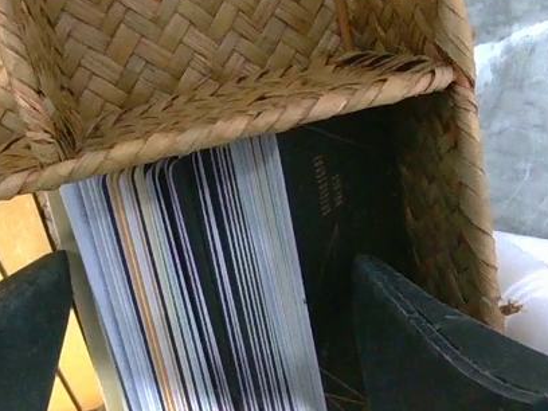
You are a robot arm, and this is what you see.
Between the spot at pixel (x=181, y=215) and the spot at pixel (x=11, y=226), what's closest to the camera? The spot at pixel (x=181, y=215)
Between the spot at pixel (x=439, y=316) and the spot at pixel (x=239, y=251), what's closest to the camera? The spot at pixel (x=439, y=316)
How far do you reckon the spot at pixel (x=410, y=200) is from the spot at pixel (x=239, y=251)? 4.8 centimetres
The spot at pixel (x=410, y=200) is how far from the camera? 15.4 centimetres
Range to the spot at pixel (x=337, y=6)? 16.9 centimetres
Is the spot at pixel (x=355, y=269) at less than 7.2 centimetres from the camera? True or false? False
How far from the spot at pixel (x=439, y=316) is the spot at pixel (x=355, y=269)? 4.7 centimetres
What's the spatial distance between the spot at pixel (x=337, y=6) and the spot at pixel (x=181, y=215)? 8.0 centimetres
